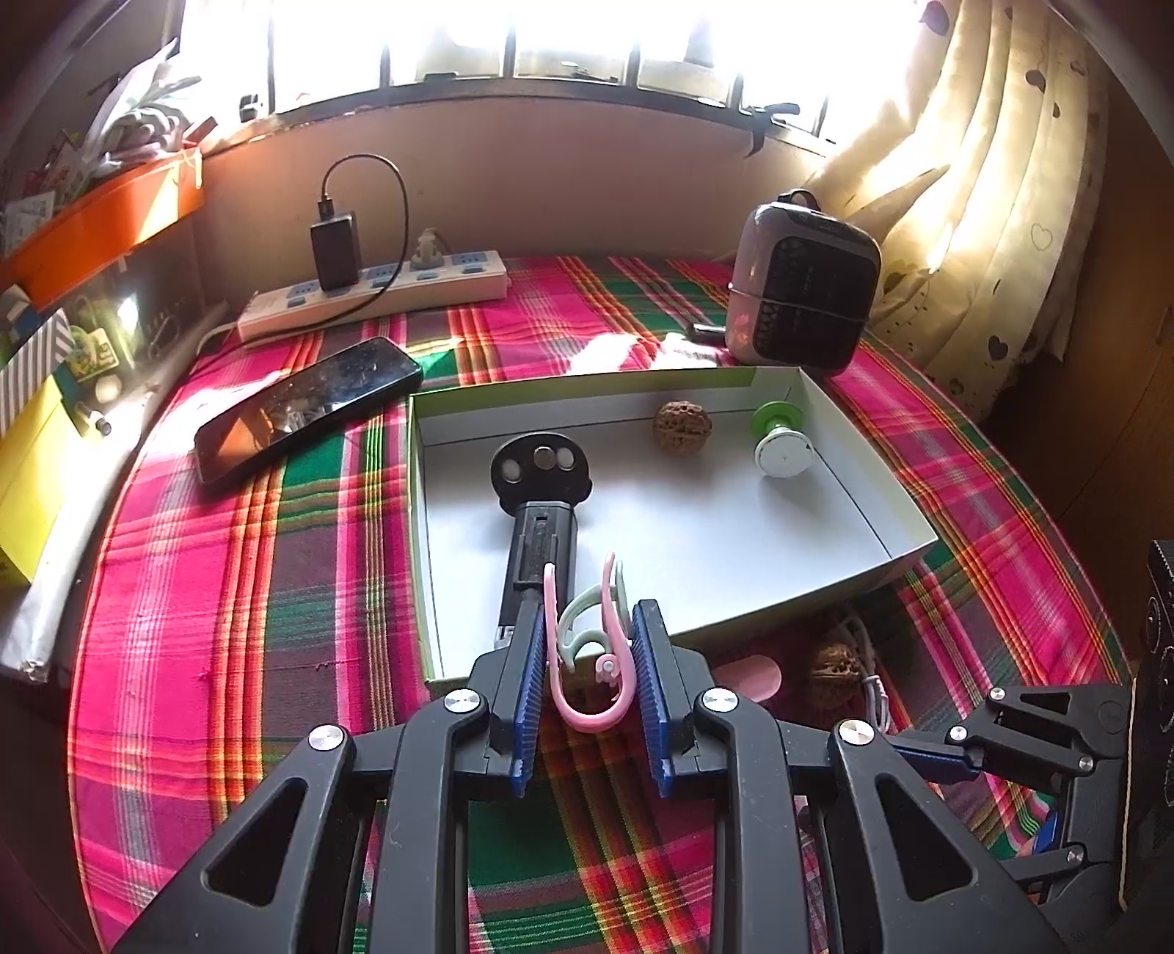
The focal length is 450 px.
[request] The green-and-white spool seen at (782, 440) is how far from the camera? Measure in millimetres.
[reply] 227 millimetres
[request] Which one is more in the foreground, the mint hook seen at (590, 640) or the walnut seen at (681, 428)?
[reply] The mint hook
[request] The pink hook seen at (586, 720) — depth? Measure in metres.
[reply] 0.102 metres
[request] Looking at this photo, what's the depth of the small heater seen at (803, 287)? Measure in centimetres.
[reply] 27.2 centimetres
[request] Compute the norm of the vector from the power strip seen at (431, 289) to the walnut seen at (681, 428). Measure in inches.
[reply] 10.2 inches
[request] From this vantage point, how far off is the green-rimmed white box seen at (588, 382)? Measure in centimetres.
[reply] 23.7 centimetres
